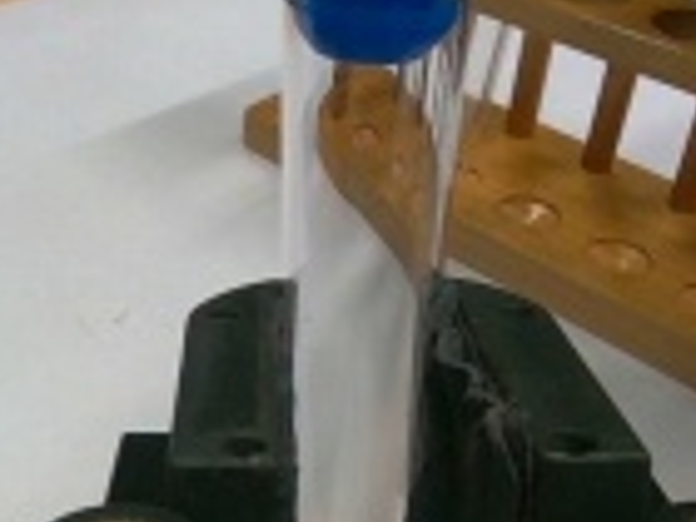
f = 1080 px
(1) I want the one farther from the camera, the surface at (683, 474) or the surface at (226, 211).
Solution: The surface at (226, 211)
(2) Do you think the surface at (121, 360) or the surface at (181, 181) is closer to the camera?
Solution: The surface at (121, 360)
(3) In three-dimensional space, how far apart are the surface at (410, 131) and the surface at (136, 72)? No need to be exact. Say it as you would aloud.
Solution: Thirty-six centimetres
